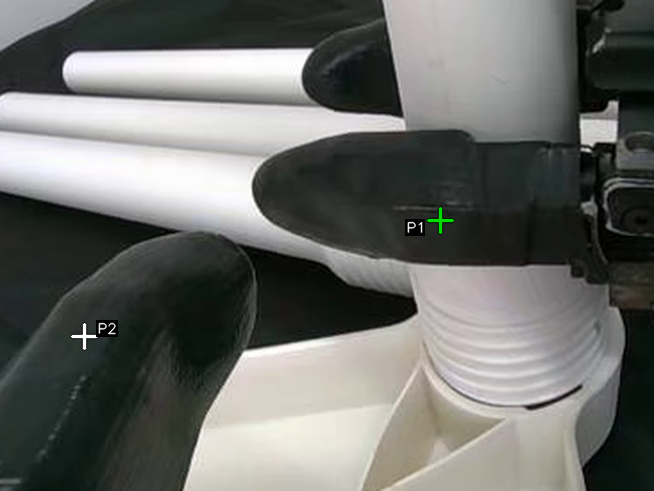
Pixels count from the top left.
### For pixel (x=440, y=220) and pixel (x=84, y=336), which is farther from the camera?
Pixel (x=440, y=220).

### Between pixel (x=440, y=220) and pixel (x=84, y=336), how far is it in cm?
Approx. 7.3 cm.

